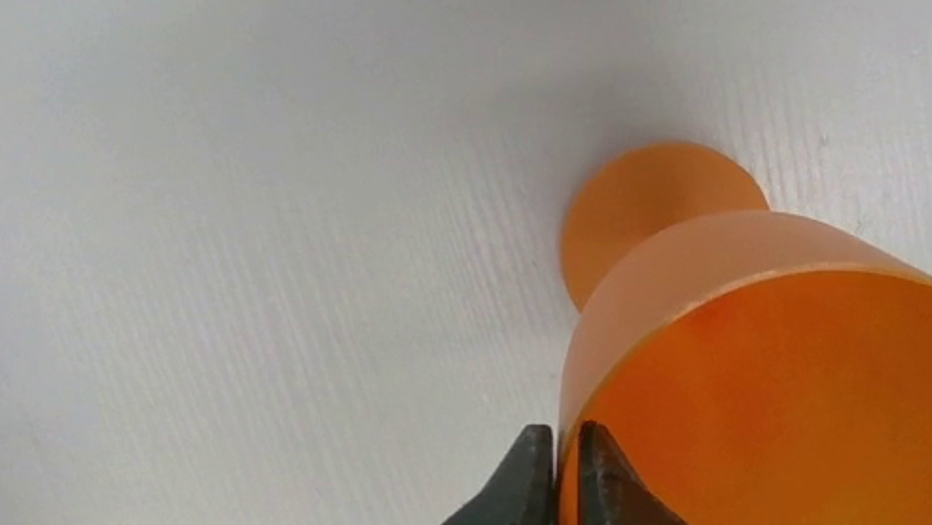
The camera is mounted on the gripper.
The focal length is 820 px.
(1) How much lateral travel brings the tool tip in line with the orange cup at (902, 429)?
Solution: right: 6.8 cm
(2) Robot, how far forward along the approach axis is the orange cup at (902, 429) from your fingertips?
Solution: about 0.9 cm
